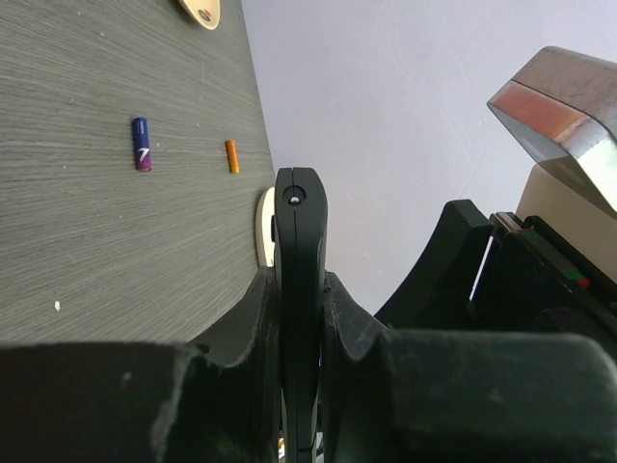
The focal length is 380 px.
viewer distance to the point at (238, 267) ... 47 cm
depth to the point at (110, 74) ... 28 cm
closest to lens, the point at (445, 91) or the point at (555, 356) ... the point at (555, 356)
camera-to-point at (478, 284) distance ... 16 cm
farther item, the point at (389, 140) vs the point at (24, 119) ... the point at (389, 140)
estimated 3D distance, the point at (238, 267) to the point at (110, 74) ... 25 cm
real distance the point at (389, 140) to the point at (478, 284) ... 58 cm
